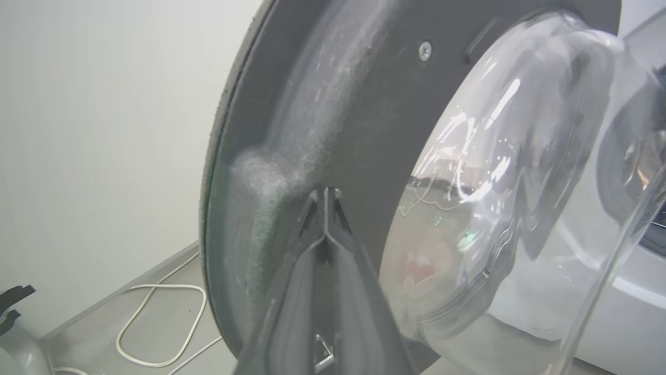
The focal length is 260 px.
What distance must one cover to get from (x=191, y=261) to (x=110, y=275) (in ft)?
0.76

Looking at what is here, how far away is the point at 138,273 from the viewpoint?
80.8 cm

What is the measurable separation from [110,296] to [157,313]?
186 mm

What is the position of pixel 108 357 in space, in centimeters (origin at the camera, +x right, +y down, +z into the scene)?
(-57.0, 45.8, 61.3)

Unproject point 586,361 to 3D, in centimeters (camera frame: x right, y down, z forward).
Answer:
(53.0, 37.9, 48.4)

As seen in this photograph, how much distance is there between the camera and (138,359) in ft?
1.99

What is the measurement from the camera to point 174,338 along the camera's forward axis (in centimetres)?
65.0

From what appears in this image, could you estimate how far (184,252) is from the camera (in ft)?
2.95

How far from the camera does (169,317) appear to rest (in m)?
0.71

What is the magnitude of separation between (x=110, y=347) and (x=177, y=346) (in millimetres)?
196

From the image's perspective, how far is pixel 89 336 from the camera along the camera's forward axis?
671 millimetres

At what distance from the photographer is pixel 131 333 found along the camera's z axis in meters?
0.67

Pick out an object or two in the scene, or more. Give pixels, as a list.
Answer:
- washing machine door [312, 104]

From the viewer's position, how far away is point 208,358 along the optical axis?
1.945ft
